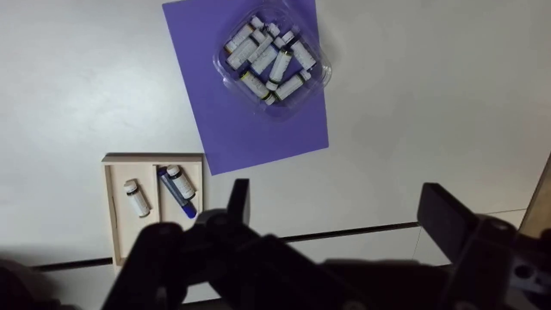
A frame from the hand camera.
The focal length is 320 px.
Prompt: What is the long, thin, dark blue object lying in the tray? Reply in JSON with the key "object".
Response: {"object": "marker"}

Prompt: How far does the spot at (x=212, y=75) lie from the point of view of this shot? Use a full sentence.
Response: The spot at (x=212, y=75) appears at a camera distance of 0.575 m.

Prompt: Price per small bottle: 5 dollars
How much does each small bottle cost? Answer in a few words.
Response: 5 dollars

Prompt: What is the distance between the camera and the purple mat located at (x=267, y=142)? Use a full sentence.
Response: The range from the camera to the purple mat located at (x=267, y=142) is 0.657 m.

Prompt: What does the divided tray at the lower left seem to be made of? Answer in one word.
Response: Wood

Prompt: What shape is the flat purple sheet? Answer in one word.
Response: Rectangle

